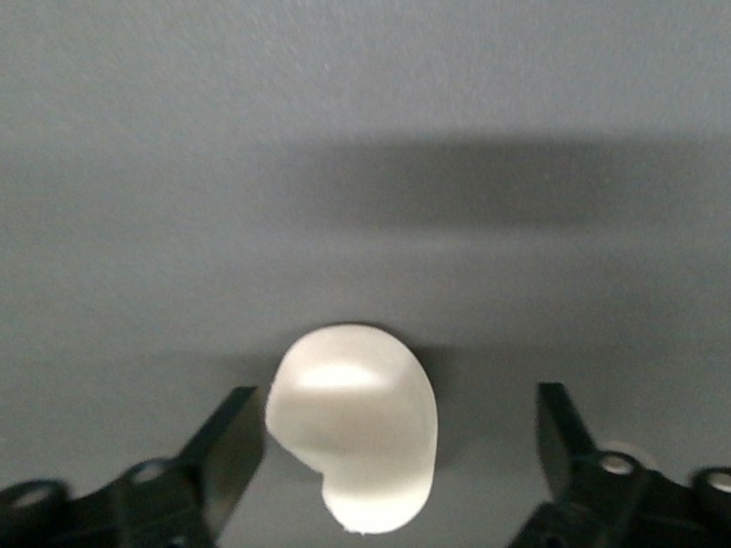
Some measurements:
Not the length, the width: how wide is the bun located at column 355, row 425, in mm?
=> About 44mm.
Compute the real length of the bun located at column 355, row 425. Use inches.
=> About 2.5in.
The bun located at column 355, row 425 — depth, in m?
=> About 0.154m.
